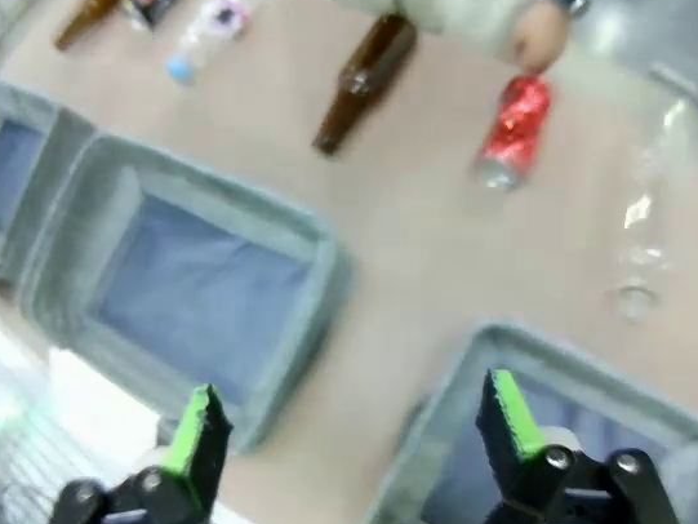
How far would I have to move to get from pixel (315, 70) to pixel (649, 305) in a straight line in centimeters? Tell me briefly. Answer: Close to 41.1cm.
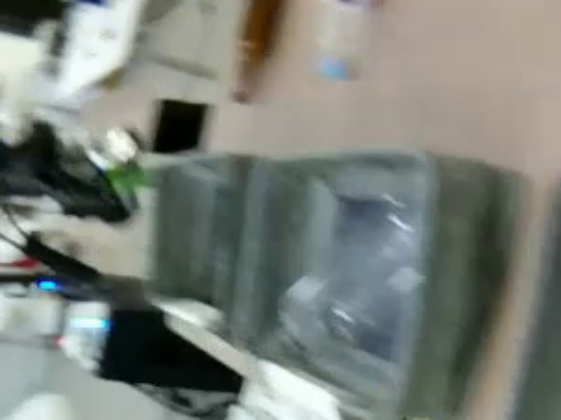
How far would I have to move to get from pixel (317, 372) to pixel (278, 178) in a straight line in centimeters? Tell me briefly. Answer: Close to 20.3cm.
